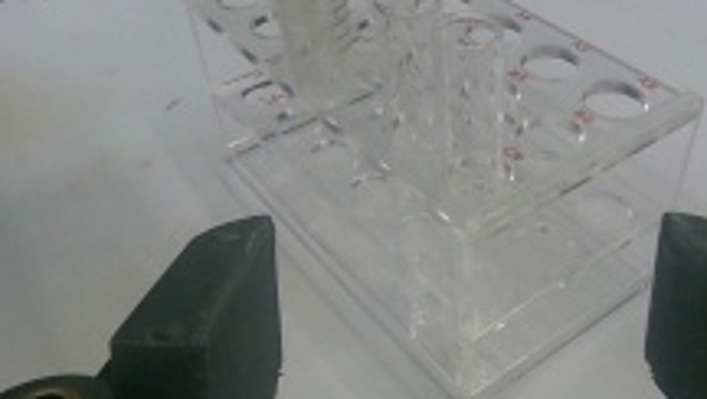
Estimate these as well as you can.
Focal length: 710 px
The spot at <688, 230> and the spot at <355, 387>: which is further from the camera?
The spot at <355, 387>
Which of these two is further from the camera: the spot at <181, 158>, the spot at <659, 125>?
The spot at <181, 158>
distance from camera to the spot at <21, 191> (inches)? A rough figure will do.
12 inches
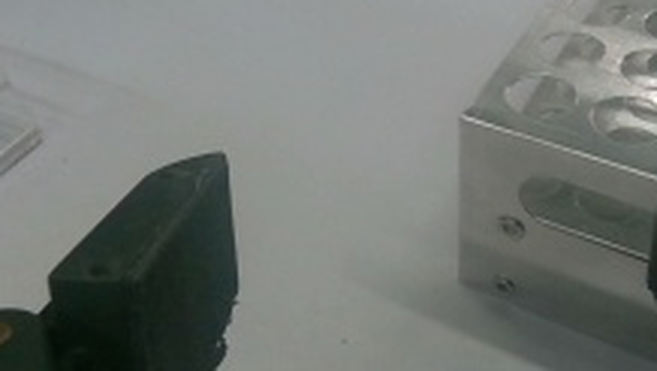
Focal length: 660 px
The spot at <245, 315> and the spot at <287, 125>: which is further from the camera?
The spot at <287, 125>
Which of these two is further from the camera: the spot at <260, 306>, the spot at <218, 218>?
The spot at <260, 306>
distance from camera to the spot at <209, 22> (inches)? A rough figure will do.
14 inches
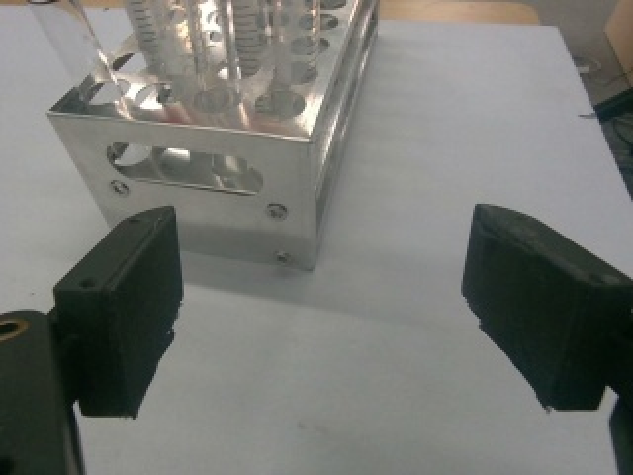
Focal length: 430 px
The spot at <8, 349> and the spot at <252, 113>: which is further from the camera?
The spot at <252, 113>
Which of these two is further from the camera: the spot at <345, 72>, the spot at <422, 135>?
The spot at <422, 135>
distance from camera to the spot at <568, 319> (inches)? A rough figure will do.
3 inches
